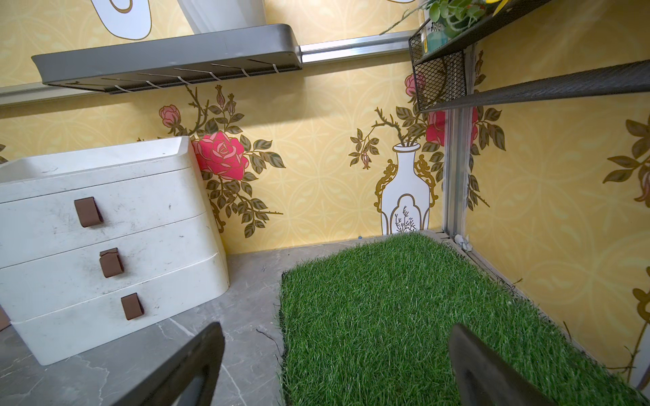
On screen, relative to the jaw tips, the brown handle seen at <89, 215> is higher.
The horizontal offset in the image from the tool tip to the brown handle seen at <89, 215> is 34.9cm left.
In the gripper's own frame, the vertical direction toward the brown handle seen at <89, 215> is down.
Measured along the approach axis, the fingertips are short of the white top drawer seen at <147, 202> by 26.0cm.
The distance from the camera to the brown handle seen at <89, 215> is 32.5cm.
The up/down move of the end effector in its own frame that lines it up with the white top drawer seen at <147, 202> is 7.1cm down.
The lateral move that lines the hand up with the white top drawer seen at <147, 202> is 29.5cm left.
